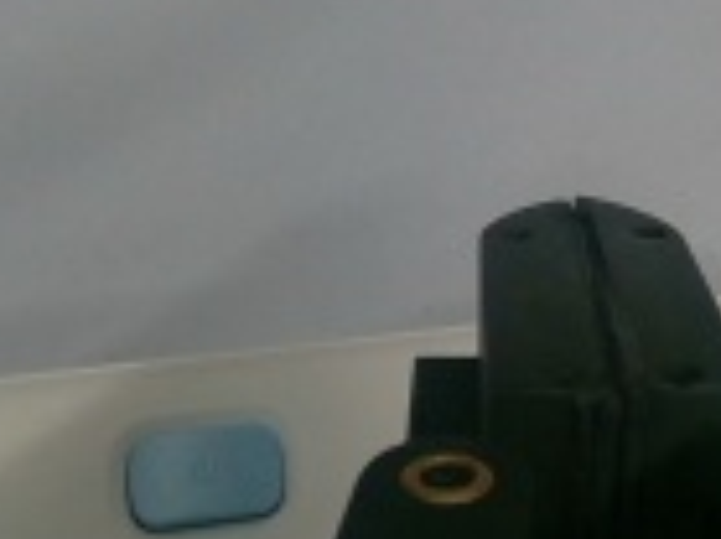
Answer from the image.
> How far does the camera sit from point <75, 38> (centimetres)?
That's 19.5 centimetres.
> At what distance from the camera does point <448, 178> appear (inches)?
It's about 7.4 inches away.
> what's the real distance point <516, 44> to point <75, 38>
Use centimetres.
It comes to 7.6 centimetres.
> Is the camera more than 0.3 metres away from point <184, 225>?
no
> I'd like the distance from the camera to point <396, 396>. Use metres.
Maybe 0.143 metres.
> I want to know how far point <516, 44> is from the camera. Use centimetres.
Somewhere near 19.9 centimetres.
